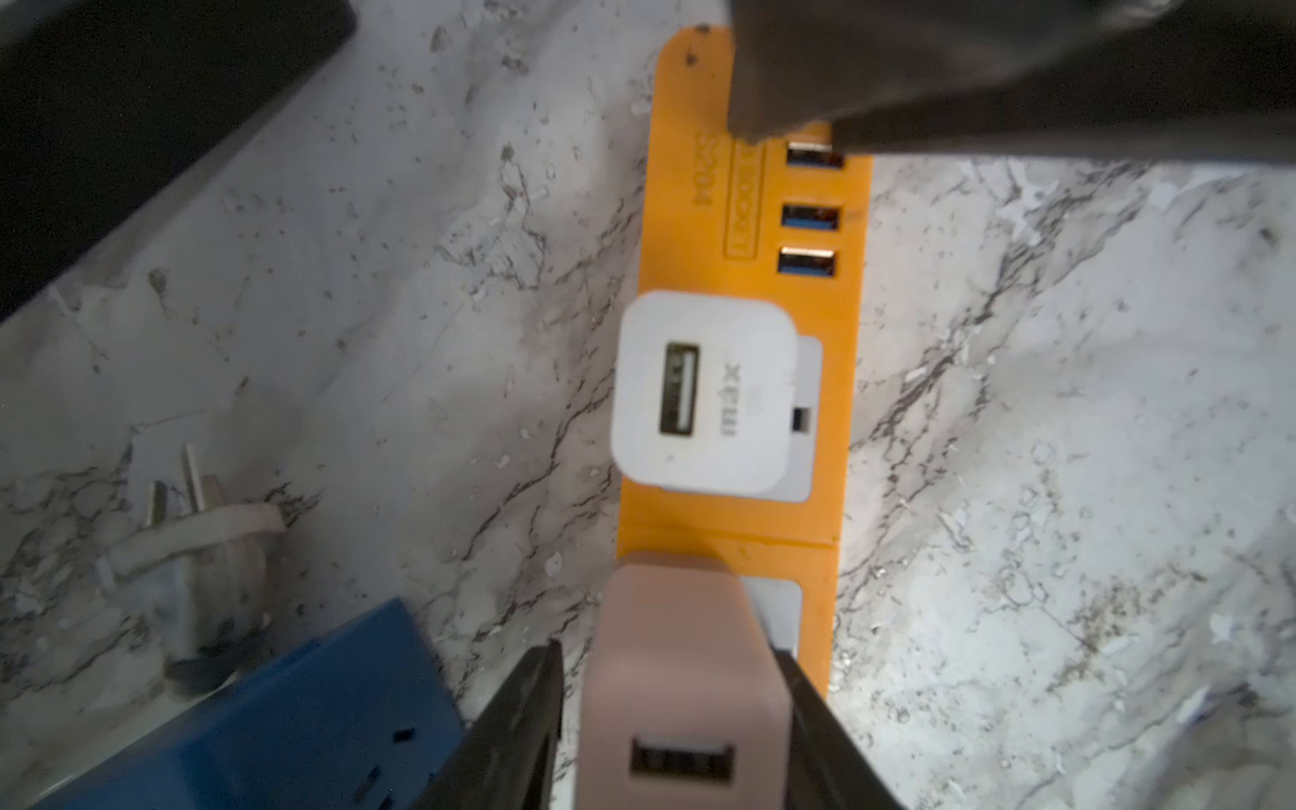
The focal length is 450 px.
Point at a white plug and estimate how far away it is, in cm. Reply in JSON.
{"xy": [704, 395], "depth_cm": 6.4}
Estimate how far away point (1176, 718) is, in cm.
12.9
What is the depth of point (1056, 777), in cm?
13.0
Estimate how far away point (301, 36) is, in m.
0.122
